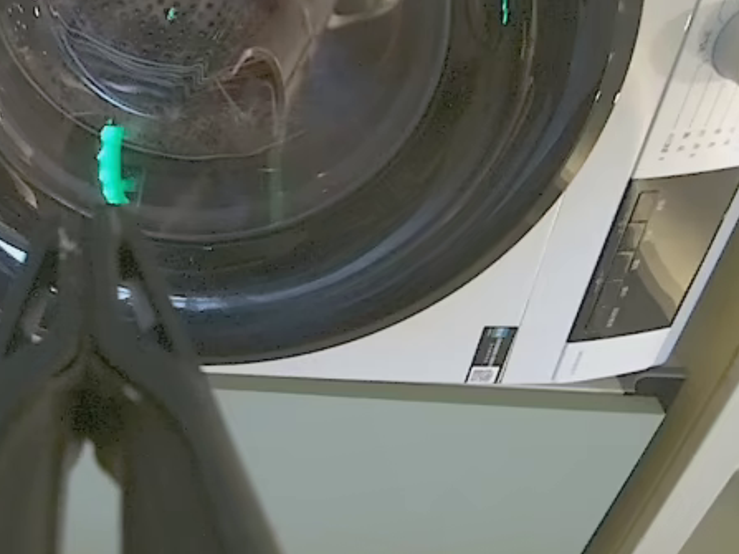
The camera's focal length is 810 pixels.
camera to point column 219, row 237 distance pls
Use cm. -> Approximately 55.7 cm.
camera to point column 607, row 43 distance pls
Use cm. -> Approximately 45.1 cm.
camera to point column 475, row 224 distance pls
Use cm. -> Approximately 53.5 cm.
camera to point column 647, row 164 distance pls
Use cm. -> Approximately 55.8 cm.
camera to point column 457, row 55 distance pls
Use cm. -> Approximately 47.3 cm.
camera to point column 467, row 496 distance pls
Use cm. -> Approximately 82.7 cm.
